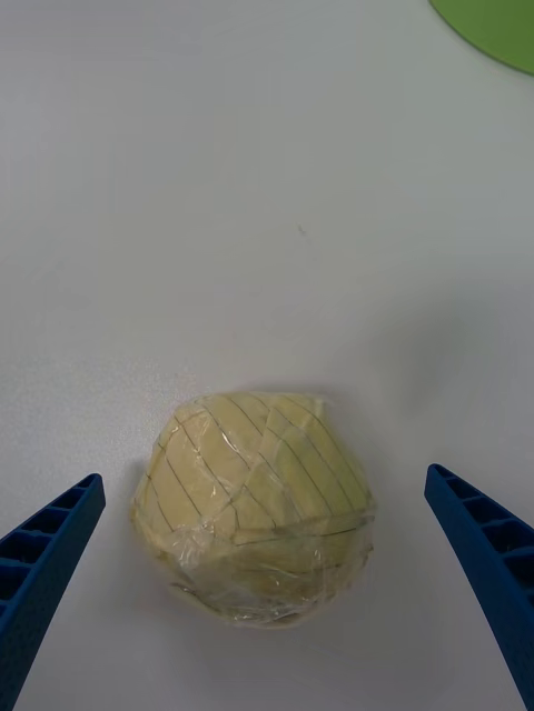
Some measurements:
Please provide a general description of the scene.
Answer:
A pale-yellow, crumpled ball of what appears to be lined paper, covered in clear tape or film, rests on a plain, light-coloured surface. Two blue gripper fingers are visible at the left and right edges. Part of a green object with a curved edge appears in the upper right corner.
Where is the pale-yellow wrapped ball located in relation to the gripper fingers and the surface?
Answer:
The pale-yellow wrapped ball is on the light-coloured surface, between the two gripper fingers.
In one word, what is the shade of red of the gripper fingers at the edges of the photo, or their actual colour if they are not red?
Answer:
Blue
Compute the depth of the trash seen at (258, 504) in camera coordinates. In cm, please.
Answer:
10.0cm
